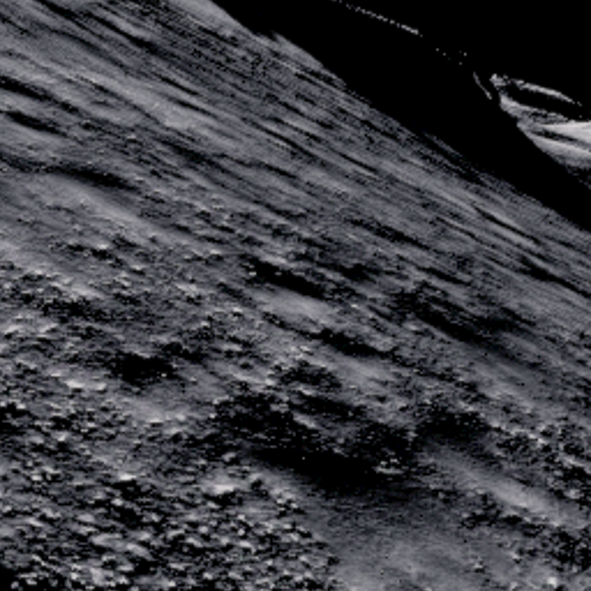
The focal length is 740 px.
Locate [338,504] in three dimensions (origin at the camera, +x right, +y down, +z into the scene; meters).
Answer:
(0.28, 1.23, 4.79)

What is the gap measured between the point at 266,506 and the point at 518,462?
291cm

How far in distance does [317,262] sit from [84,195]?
275 centimetres

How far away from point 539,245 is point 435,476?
12.4 m

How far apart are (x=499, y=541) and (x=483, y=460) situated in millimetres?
981

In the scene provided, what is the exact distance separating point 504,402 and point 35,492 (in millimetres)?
5010

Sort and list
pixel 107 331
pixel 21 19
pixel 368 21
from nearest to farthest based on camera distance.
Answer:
pixel 107 331
pixel 21 19
pixel 368 21

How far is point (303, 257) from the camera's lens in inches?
329

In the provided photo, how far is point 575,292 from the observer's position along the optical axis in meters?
14.1

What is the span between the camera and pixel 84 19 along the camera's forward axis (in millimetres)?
13899

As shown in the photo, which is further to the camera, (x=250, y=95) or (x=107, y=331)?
(x=250, y=95)

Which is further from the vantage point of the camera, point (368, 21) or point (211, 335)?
point (368, 21)

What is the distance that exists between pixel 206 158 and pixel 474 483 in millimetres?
5840

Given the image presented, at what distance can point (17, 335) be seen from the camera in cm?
467

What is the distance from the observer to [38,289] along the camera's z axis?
5197mm

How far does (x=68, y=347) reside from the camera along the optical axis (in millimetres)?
4817

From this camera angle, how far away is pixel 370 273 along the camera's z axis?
9018mm

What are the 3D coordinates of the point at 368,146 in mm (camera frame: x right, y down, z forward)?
(1778, -3651, 17441)

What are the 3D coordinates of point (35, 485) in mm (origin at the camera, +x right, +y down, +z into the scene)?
(-1218, 863, 3767)

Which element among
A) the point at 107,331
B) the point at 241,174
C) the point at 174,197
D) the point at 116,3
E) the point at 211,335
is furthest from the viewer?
the point at 116,3

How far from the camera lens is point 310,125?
16.1 metres

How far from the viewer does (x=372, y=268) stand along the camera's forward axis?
9219 mm

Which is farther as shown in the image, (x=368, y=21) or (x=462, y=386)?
(x=368, y=21)
